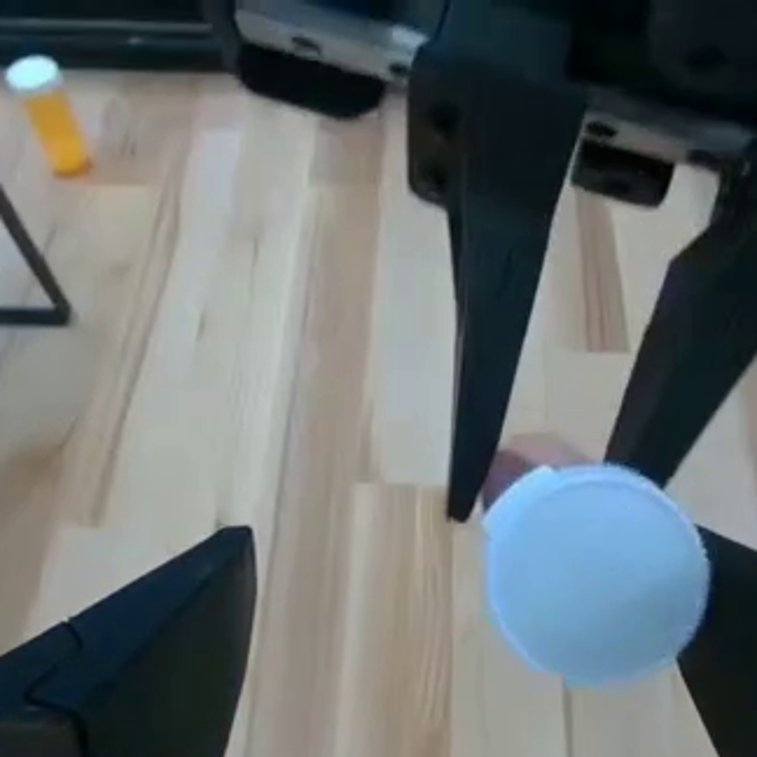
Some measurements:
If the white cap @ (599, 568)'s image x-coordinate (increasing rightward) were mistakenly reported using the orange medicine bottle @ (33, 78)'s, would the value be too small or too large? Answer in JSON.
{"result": "too small"}
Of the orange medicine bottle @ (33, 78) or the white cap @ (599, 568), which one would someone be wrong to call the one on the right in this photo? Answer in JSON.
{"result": "the orange medicine bottle"}
